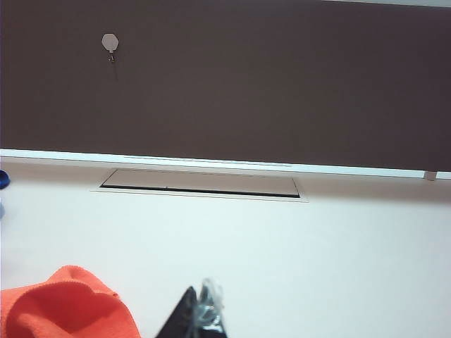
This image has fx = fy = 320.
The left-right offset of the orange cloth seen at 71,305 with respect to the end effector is 129 mm to the left.
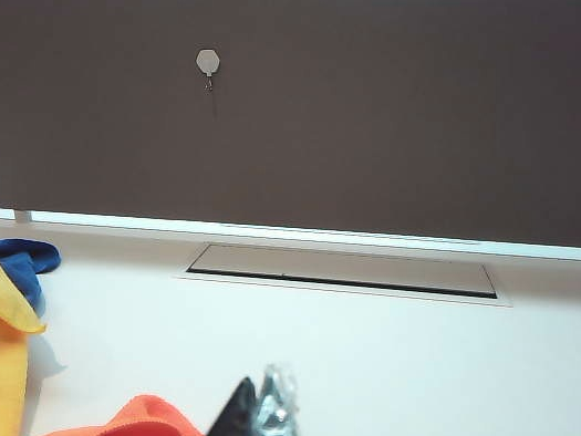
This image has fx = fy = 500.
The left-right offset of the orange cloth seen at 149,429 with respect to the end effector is 81 mm to the left.
